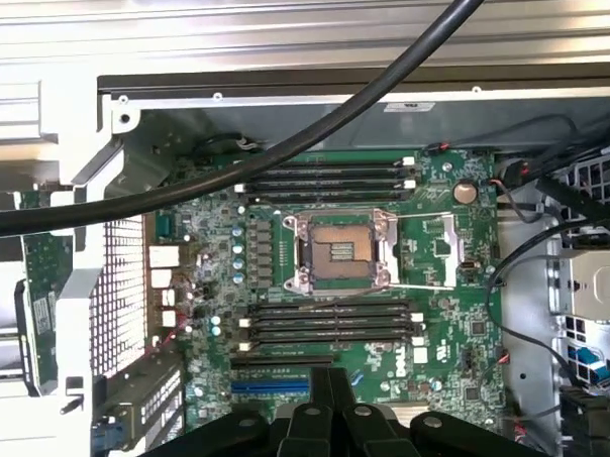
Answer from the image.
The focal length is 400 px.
What's the distance from my viewpoint to the green motherboard near 435,236? Reply in plain English. Answer: It's 36.2 centimeters away.
ok so the spot at pixel 282,338 and the ram near 42,307, which one is further away from the camera in this shot
Reply in plain English. Answer: I think the spot at pixel 282,338.
How much farther than the spot at pixel 603,131 is the spot at pixel 485,291 from the camera? Reply in plain English. Answer: Looks like 6.0 centimeters.
From where the camera stands, is the spot at pixel 500,252 or the spot at pixel 141,280 closer? Reply in plain English. Answer: The spot at pixel 141,280 sits closer.
How far away from the viewer does the spot at pixel 246,291 sit? Reply in plain English. Answer: It's about 35.6 centimeters away.
Give me the direct distance from the ram near 42,307 to the green motherboard near 435,236. Reply in plain English. Answer: Best guess: 33.0 centimeters.
